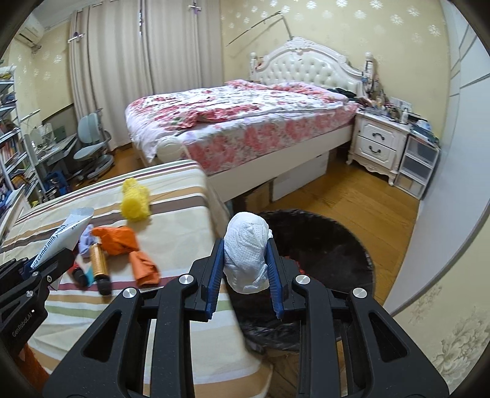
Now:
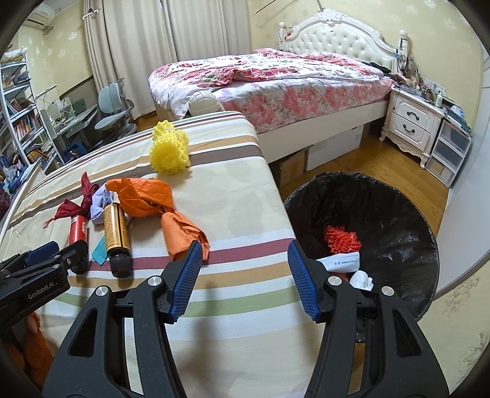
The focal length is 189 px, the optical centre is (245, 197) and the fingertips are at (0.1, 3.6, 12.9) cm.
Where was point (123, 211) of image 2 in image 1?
[103, 250]
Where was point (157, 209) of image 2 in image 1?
[126, 249]
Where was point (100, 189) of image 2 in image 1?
[86, 230]
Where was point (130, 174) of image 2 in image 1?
[108, 219]
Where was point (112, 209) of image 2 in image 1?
[96, 248]
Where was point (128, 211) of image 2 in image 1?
[107, 250]
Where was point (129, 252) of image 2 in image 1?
[109, 278]
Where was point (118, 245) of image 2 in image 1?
[101, 273]
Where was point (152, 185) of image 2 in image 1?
[122, 233]
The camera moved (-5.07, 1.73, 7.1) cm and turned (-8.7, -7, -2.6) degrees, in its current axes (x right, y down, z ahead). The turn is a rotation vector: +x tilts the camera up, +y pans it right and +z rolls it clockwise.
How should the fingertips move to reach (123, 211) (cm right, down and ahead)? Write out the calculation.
Same point in image 1: (103, 250)
Lens distortion: too large to triangulate
Depth ≈ 15.7 cm
Right of the camera ≈ -12.0 cm
Down from the camera ≈ 1.3 cm
From the fingertips = (right, down, depth) - fingertips = (-12.0, 1.3, 15.7) - (0.1, 3.6, 12.9) = (-12.1, -2.3, 2.8) cm
Between the fingers? no
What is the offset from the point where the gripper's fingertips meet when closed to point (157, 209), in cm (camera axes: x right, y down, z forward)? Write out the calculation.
Same point in image 1: (126, 249)
Lens distortion: too large to triangulate
Depth ≈ 16.2 cm
Right of the camera ≈ -8.2 cm
Down from the camera ≈ 1.1 cm
From the fingertips = (right, down, depth) - fingertips = (-8.2, 1.1, 16.2) - (0.1, 3.6, 12.9) = (-8.3, -2.5, 3.3) cm
Between the fingers? no
